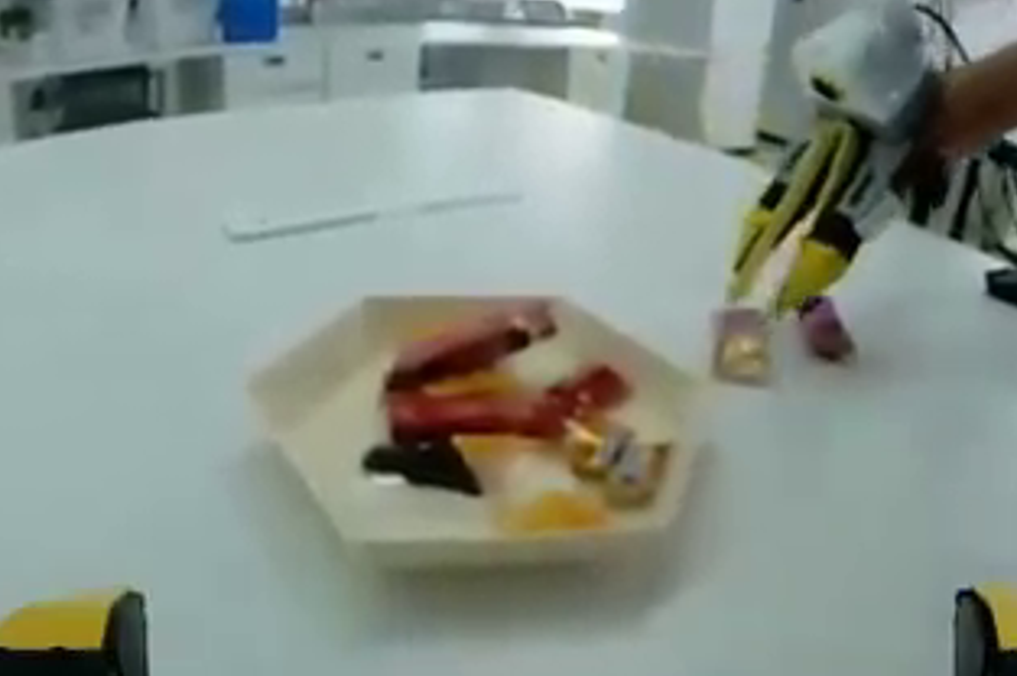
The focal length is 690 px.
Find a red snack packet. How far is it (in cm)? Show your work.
Pixel: (469, 346)
Edges: (387, 375), (553, 319)
Size in the image = √((553 - 387)² + (375 - 319)²) = 175 px
Real size ≈ 9.2 cm
Distance = focal length × real size / size in the image = 690 × 9.2 / 175 = 36.3 cm
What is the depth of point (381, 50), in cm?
252.3
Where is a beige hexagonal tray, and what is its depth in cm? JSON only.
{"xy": [316, 394], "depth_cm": 33.0}
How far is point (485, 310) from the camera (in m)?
0.403
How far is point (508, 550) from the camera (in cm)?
23.7
